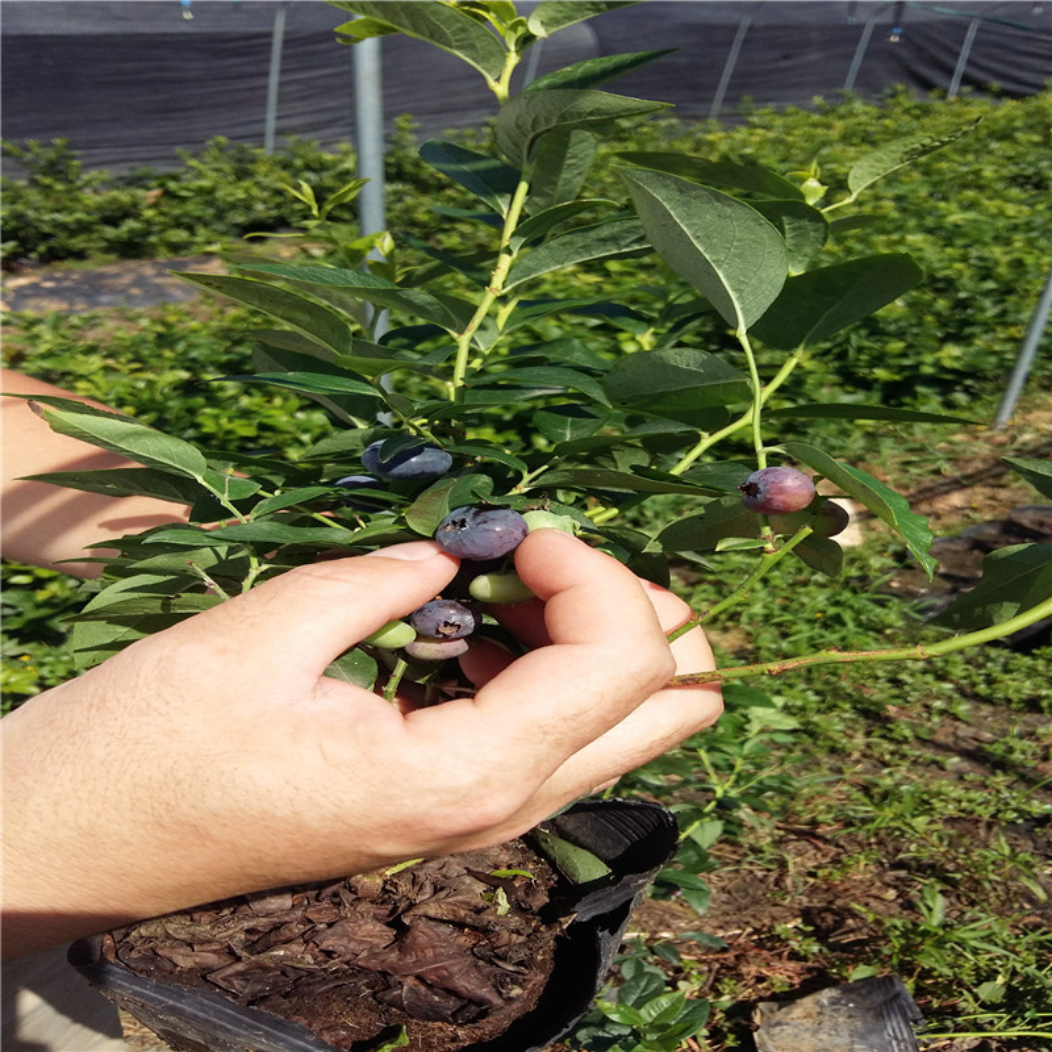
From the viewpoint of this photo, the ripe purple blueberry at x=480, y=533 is 26.8 centimeters away.
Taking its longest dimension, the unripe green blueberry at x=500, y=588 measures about 1.2 centimeters.
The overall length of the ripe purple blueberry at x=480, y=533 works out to 1.6 centimeters.
